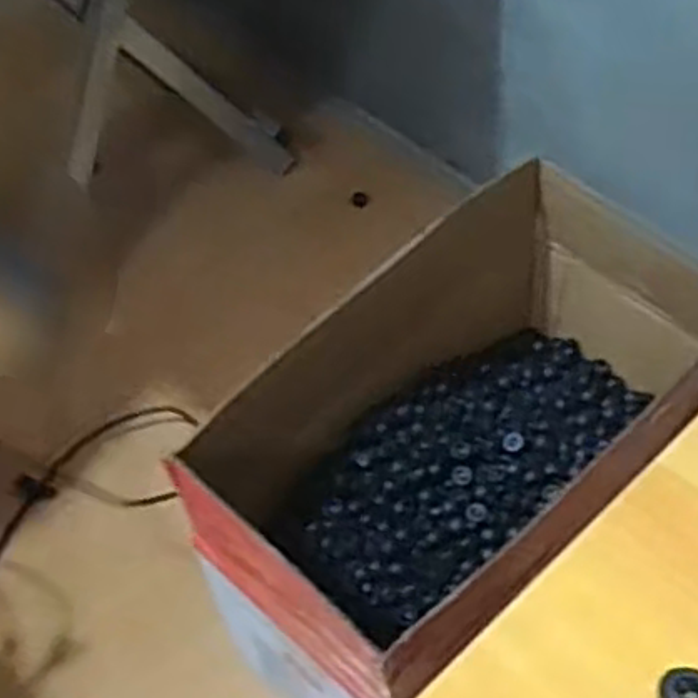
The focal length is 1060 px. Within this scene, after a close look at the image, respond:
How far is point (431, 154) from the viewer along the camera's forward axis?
3.845 feet

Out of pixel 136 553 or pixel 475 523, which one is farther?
pixel 136 553

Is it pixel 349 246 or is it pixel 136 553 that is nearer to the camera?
pixel 136 553

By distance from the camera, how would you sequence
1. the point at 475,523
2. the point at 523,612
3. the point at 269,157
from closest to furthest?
1. the point at 523,612
2. the point at 475,523
3. the point at 269,157

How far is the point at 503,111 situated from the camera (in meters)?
1.043

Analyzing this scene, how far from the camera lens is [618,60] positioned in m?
0.908

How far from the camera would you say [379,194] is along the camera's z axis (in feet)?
3.948

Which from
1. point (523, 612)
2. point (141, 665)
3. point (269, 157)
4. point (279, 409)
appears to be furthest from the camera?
point (269, 157)

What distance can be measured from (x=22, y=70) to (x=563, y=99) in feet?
1.880

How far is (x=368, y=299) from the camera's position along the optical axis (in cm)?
71.7

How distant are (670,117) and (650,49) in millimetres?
61

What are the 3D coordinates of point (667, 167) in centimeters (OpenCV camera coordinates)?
(28.1, -16.0, 93.0)

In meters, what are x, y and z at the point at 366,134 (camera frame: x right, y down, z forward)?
(0.021, -0.247, 1.235)

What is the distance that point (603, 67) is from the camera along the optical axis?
3.027 ft

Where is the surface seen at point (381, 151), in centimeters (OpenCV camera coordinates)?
(3.8, -22.6, 122.4)

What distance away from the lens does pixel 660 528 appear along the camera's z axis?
38.0cm

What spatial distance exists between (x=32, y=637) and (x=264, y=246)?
0.469m

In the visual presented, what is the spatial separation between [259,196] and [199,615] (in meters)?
0.479

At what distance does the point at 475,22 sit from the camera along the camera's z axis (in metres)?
1.014

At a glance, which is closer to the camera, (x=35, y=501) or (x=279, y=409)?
(x=279, y=409)

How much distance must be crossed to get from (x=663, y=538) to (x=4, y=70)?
0.965 metres

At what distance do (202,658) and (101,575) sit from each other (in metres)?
0.118

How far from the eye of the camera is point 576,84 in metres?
0.949
